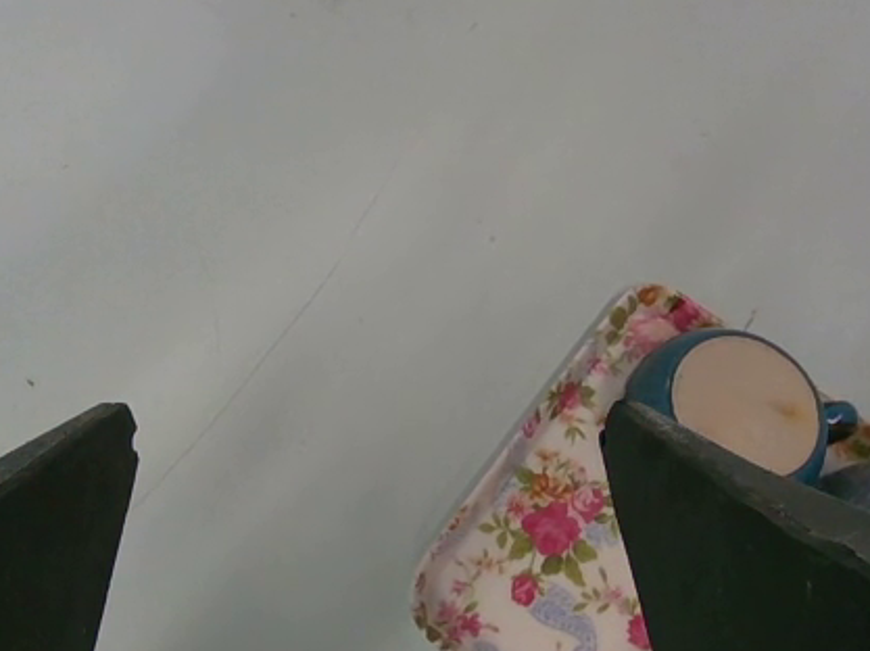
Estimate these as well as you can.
If this image is rotated 90 degrees counterclockwise, would the blue mug at x=725, y=384 end up below or above the gripper?
Answer: above
To push the blue mug at x=725, y=384 off the nearer of the photo's left and right edges, which side of it do I poke, left or right?
Answer: left
